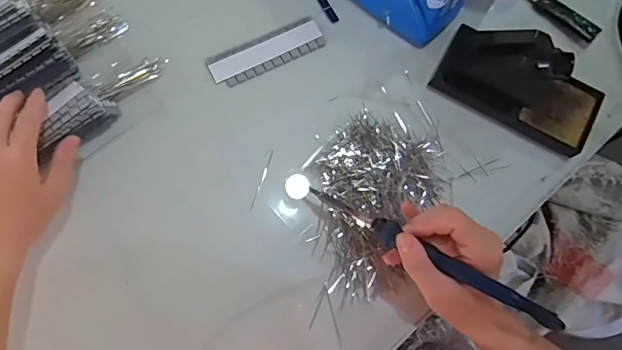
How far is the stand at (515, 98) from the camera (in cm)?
45.5
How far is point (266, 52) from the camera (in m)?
0.493
